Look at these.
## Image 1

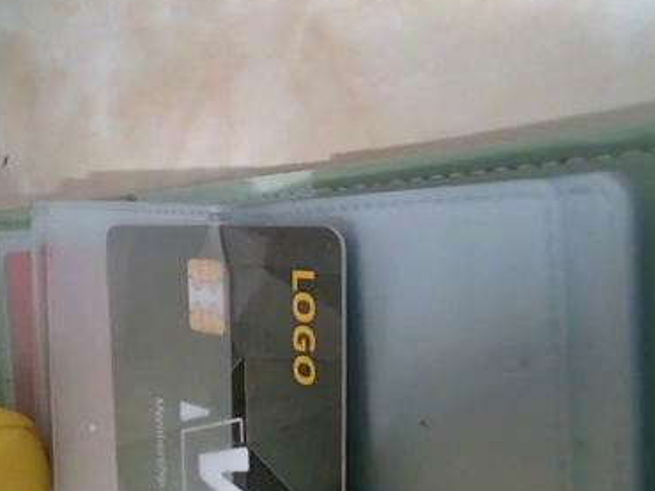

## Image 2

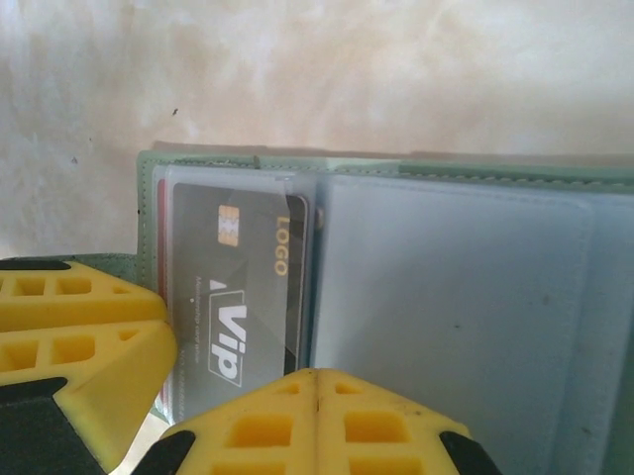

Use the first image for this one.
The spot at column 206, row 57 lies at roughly 5 in from the camera.
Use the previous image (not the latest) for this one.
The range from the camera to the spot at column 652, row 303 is 3 in.
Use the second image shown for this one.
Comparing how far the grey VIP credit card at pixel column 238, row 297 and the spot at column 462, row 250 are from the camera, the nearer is the spot at column 462, row 250.
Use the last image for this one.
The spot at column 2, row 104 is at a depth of 9 in.
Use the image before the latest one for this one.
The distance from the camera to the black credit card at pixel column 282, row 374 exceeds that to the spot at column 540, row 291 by 1 in.
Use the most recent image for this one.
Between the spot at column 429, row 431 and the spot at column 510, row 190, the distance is 2 in.
